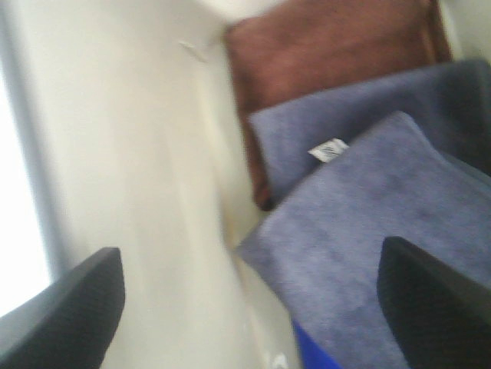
whats the distance gripper tips -> the brown towel @ 330,46
Answer: roughly 23.3cm
Distance between end-effector fingertips and the top gray towel @ 360,231?
Answer: roughly 15.0cm
